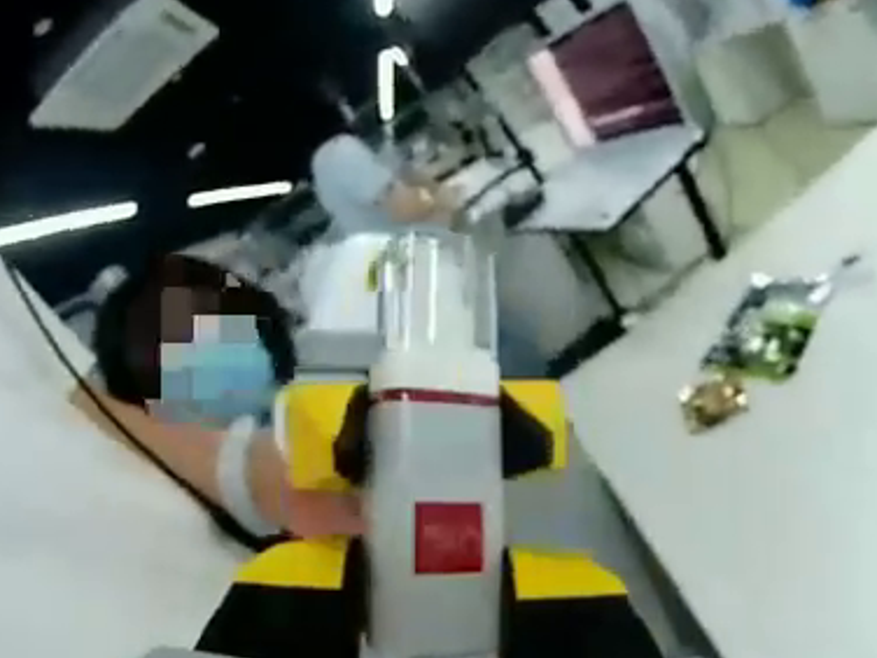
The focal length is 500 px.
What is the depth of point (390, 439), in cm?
9.8
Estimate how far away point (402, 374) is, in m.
0.102
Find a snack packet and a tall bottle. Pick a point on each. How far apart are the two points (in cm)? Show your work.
Snack packet: pixel (756, 344), depth ≈ 42.1 cm
Tall bottle: pixel (435, 491), depth ≈ 9.5 cm
Gap across the image ≈ 32.0 cm
Depth gap = 42.1 − 9.5 = 32.6 cm
Distance = √(gap across the image² + depth gap²) = √(32.0² + 32.6²) = 45.7 cm
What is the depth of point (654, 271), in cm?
206.4
